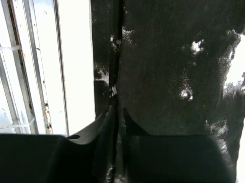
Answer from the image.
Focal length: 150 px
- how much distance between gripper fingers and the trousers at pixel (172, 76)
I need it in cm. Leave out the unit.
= 7.5
